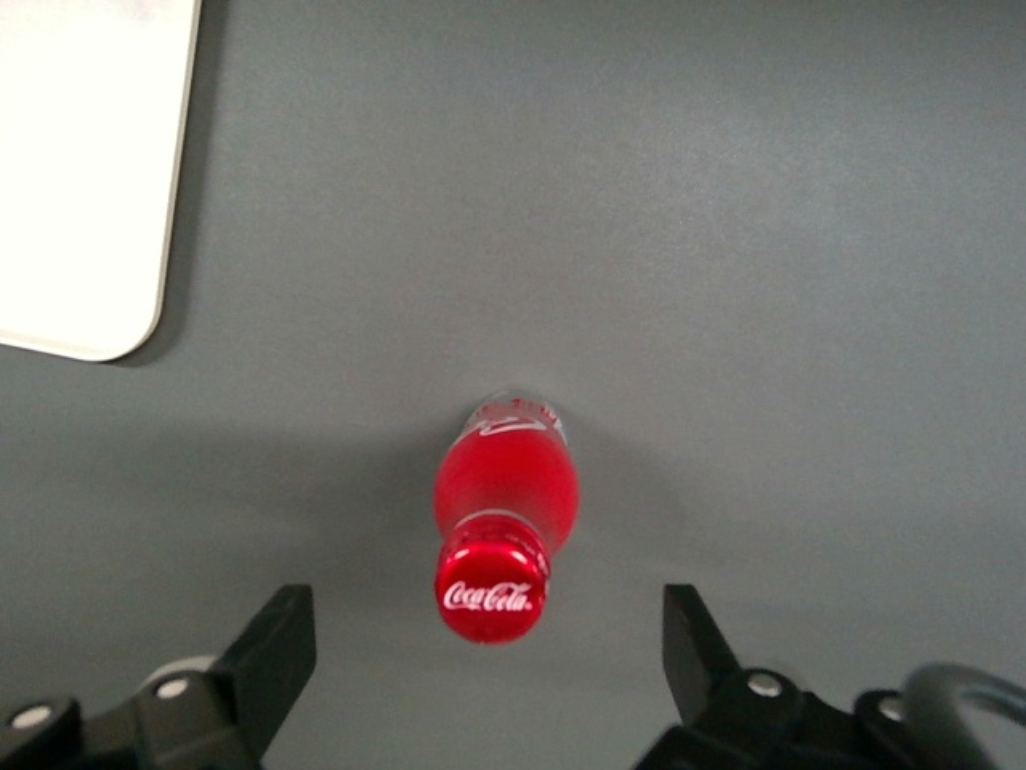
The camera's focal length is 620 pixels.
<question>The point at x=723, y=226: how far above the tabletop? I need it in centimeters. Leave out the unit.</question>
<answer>0.0</answer>
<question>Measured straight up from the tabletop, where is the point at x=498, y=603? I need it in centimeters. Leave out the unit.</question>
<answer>18.6</answer>
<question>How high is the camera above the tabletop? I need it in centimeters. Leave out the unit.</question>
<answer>31.2</answer>
